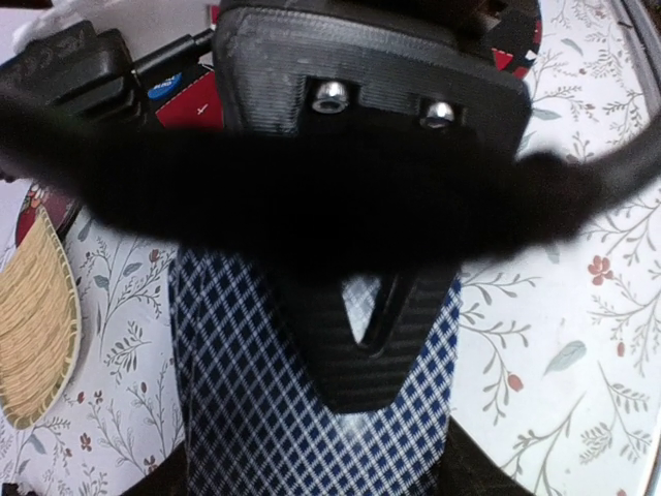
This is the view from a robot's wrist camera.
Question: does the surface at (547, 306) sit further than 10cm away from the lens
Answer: yes

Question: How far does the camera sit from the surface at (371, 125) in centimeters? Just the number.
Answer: 6

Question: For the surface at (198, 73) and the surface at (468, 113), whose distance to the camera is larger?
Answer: surface at (198, 73)

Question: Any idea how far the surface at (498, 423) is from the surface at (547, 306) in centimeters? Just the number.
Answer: 7

